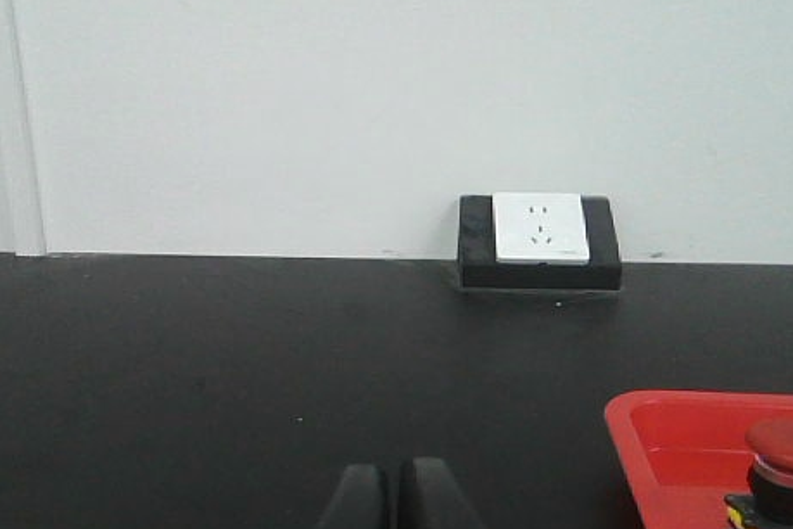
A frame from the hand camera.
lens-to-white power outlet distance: 32.1in
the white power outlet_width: 3.3in
